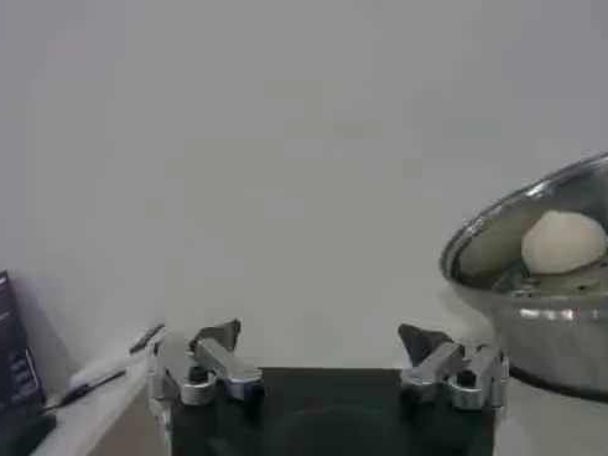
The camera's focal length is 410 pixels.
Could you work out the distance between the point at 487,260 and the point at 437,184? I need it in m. 0.231
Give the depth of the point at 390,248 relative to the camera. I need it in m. 0.679
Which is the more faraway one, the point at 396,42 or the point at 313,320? point at 313,320
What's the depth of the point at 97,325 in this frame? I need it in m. 0.752
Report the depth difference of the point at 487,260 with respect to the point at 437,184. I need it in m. -0.206
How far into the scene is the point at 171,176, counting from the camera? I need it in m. 0.694
